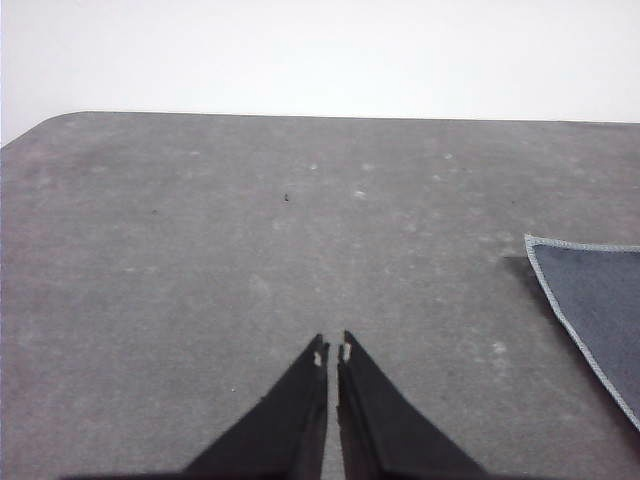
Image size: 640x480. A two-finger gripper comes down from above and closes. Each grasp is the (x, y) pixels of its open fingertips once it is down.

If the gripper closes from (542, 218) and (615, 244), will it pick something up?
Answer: No

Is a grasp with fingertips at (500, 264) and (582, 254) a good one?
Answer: No

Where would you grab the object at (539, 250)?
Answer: [[512, 246], [575, 271]]

